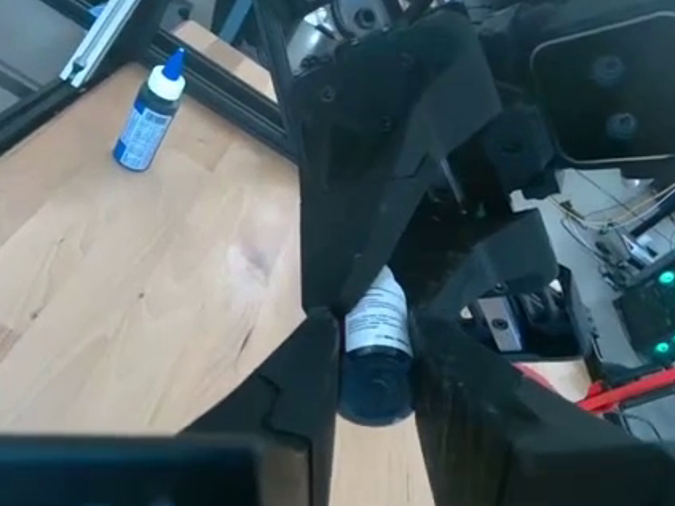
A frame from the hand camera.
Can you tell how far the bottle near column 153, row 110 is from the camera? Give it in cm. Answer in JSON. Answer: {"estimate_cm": 42.5}
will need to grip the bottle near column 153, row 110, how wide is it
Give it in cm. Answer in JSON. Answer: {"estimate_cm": 3.1}
